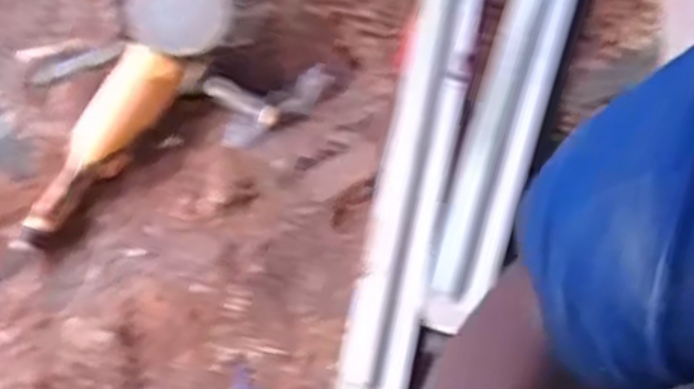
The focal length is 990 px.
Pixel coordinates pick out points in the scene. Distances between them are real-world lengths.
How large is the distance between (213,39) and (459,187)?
20.33 inches

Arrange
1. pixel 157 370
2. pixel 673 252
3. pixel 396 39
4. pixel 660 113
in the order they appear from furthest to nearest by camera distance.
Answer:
pixel 396 39, pixel 157 370, pixel 660 113, pixel 673 252

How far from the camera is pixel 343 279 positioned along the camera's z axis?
1548 mm

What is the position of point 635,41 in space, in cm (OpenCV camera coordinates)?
(49.6, -26.4, 165.8)

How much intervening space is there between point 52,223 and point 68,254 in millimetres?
52

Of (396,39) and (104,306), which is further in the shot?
(396,39)

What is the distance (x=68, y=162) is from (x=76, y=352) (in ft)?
1.02

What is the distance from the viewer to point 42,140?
1654 mm

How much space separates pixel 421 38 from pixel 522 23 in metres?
0.18

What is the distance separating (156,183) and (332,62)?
1.150ft

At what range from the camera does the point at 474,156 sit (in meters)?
1.60

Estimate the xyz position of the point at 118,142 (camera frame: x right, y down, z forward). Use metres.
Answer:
(-0.362, -0.083, 1.628)

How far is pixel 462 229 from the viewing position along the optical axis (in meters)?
1.55

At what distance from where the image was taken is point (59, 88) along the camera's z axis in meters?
1.69

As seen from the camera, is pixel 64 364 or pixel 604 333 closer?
pixel 604 333

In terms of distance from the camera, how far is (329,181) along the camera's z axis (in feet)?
5.25

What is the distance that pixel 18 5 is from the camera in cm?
177.6

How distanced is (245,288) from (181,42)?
0.48 meters

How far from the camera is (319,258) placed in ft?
5.13

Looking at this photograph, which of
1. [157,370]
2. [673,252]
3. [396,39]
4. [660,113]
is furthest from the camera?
[396,39]

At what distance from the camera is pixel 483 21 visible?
1.72 m

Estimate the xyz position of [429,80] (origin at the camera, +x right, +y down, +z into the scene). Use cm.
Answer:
(13.8, -19.1, 165.0)

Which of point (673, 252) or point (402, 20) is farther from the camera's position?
point (402, 20)
